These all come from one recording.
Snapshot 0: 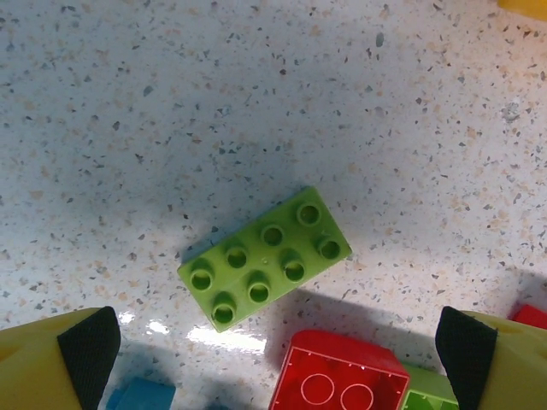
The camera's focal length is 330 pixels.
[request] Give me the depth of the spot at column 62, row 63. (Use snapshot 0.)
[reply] Its depth is about 12.9 centimetres.
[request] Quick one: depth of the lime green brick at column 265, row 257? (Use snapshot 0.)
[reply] 13.1 centimetres.
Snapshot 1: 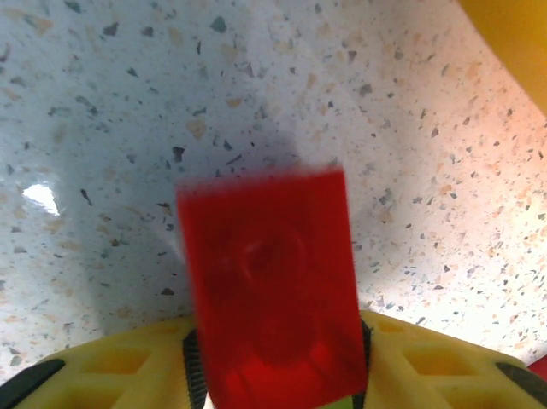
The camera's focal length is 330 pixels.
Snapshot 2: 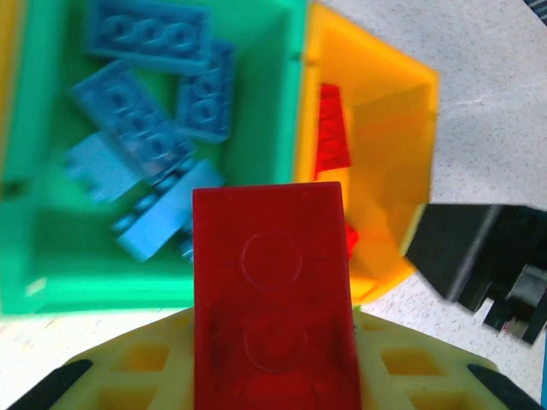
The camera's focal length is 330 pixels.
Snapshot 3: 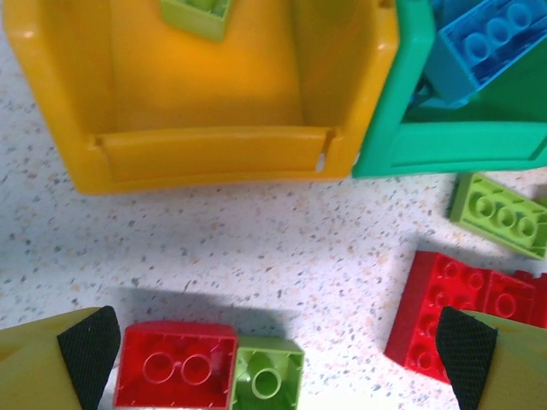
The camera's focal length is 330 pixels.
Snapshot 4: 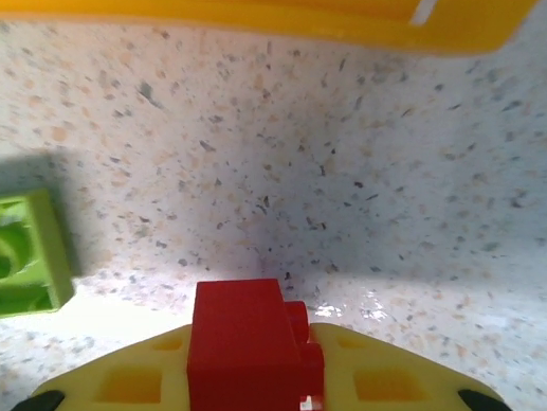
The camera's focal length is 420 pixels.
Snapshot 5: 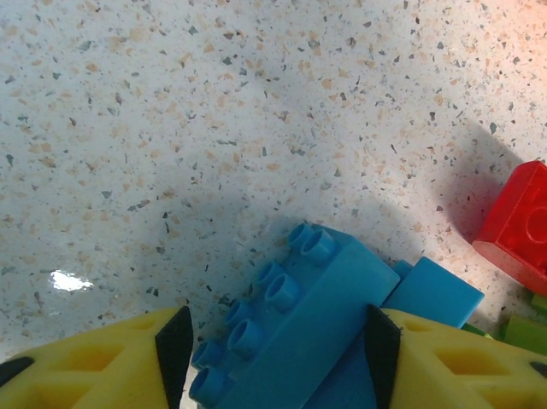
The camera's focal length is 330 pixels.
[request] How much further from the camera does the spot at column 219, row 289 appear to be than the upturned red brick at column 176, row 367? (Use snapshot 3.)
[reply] Approximately 2.6 centimetres.
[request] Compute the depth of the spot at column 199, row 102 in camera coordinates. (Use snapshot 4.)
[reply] Its depth is about 10.4 centimetres.
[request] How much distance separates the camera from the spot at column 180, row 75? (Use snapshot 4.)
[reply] Roughly 10.3 centimetres from the viewpoint.
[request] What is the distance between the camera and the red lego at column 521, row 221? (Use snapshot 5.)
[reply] Estimated at 11.0 centimetres.
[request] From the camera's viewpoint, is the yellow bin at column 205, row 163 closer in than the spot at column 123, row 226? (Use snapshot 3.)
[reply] yes
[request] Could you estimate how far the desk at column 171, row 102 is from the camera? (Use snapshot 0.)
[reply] Its depth is about 13.2 centimetres.
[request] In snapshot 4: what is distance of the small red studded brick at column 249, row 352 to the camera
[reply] Somewhere near 7.4 centimetres.
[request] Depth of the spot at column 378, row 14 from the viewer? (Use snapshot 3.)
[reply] Roughly 11.6 centimetres.
